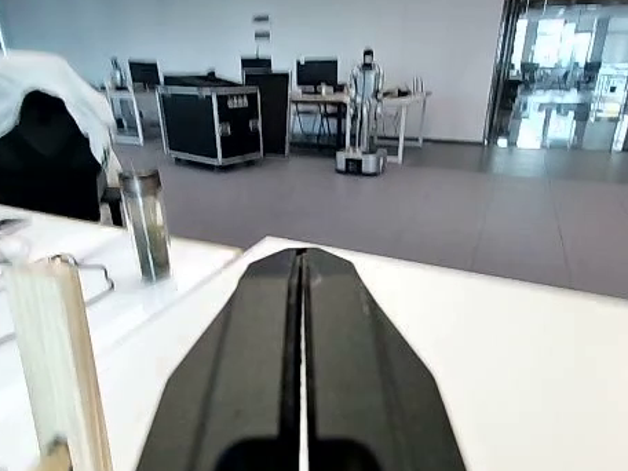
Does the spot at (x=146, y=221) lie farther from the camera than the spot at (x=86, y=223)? no
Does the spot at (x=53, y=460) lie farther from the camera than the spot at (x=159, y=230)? no
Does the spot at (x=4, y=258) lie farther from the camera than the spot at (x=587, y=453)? yes
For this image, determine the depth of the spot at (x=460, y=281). about 0.691 metres
